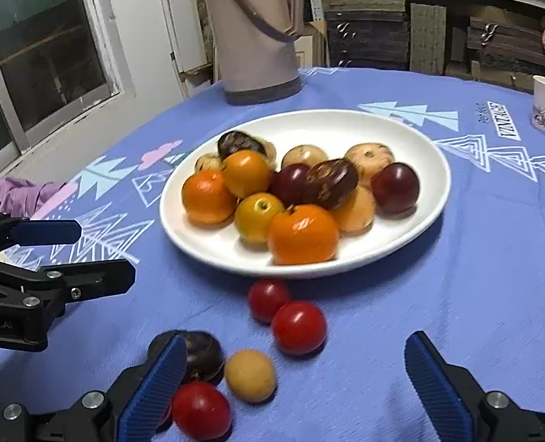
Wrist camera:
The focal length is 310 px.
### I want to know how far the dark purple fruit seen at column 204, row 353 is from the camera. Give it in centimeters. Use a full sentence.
The range from the camera to the dark purple fruit seen at column 204, row 353 is 15.4 centimeters.

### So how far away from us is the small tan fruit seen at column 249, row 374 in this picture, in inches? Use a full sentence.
The camera is separated from the small tan fruit seen at column 249, row 374 by 5.6 inches.

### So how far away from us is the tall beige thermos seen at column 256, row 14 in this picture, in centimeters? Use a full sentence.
From the lens, the tall beige thermos seen at column 256, row 14 is about 44.8 centimeters away.

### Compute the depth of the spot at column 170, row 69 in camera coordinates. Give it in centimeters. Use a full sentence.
From the viewpoint of this photo, the spot at column 170, row 69 is 145.9 centimeters away.

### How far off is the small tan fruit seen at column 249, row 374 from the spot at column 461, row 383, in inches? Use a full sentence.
The distance from the spot at column 461, row 383 to the small tan fruit seen at column 249, row 374 is 4.1 inches.

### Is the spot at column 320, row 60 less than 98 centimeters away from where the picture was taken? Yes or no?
no

